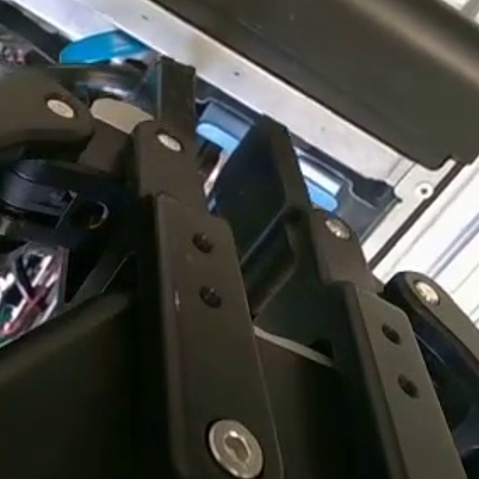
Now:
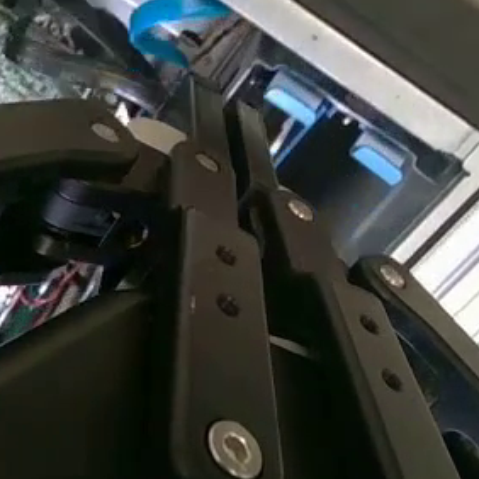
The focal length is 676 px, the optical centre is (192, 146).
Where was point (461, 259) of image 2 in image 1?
[430, 261]
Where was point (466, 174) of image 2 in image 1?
[398, 200]
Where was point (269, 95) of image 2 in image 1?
[200, 129]
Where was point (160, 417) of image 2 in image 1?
on the gripper
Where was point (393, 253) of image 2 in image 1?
hidden
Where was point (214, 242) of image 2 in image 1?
on the gripper
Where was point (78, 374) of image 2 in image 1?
on the gripper
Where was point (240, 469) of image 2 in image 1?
on the gripper
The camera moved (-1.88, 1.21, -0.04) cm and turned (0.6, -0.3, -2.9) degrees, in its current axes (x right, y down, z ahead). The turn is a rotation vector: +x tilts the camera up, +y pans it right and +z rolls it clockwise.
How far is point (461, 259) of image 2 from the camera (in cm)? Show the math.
Match in image 1: (430, 261)
Lens distortion: small
Without the rotation = (430, 261) rotated by (-0.6, 0.3, 2.9) degrees = (428, 281)
Parallax in x = 428 - 461 = -33 px
Pixels from centre = 428 - 192 = 236 px
Depth = (focal length * move right - pixels from centre * move ahead) / parallax = (676 * (-1.88) - 236 * (-0.04)) / (-33) = (-1270.88 - (-9.44)) / (-33) = -1261.44 / (-33) = 38.2 cm
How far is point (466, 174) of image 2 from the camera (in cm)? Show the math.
Match in image 1: (398, 200)
Lens distortion: small
Without the rotation = (398, 200) rotated by (-0.6, 0.3, 2.9) degrees = (399, 218)
Parallax in x = 399 - 466 = -67 px
Pixels from centre = 399 - 192 = 207 px
Depth = (focal length * move right - pixels from centre * move ahead) / parallax = (676 * (-1.88) - 207 * (-0.04)) / (-67) = (-1270.88 - (-8.28)) / (-67) = -1262.6 / (-67) = 18.8 cm
